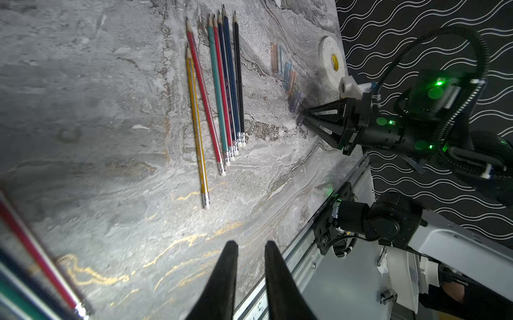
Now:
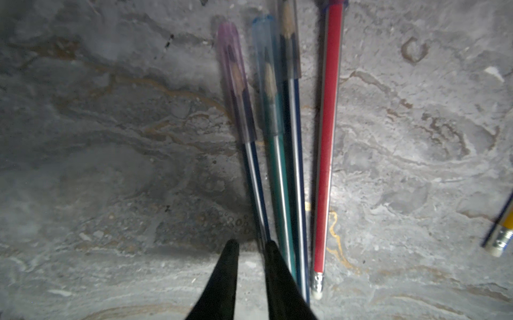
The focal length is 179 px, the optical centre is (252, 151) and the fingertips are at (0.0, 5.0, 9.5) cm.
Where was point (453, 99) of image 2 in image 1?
[121, 148]
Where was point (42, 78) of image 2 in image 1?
out of view
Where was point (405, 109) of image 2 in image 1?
[87, 167]
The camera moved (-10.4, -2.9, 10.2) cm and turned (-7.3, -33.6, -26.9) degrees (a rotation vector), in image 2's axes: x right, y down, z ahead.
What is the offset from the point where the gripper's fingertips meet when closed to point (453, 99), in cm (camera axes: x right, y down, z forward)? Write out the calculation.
Same point in image 1: (121, 148)
Lens distortion: small
Without the rotation = (121, 148) rotated by (7.3, 33.6, 26.9) degrees = (257, 100)
Parallax in x = 257 - 453 = -196 px
Pixels from centre = 257 - 252 = 5 px
Depth = (focal length * move right - pixels from centre * move ahead) / parallax = (179 * (-10.4) - 5 * 10.2) / (-196) = (-1861.6 - 51) / (-196) = -1912.6 / (-196) = 9.8 cm
Right of the camera = (x - centre x) * depth / focal length = (453 - 252) * 9.8 / 179 = 11.0 cm
Down from the camera = (y - centre y) * depth / focal length = (99 - 151) * 9.8 / 179 = -2.8 cm
Offset = (right, down, depth) - fingertips = (11.0, -2.8, 9.8) - (0.0, 5.0, 9.5) = (11.0, -7.8, 0.3) cm
Would the fingertips close on that exact spot? no
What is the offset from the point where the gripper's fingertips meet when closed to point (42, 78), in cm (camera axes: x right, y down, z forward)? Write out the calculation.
Same point in image 1: out of view, so can't triangulate
Estimated depth: about 7.8 cm
Right of the camera: about -9.2 cm
Down from the camera: about -3.0 cm
Offset = (right, down, depth) - fingertips = (-9.2, -3.0, 7.8) - (0.0, 5.0, 9.5) = (-9.2, -8.0, -1.7) cm
Would the fingertips close on that exact spot? no
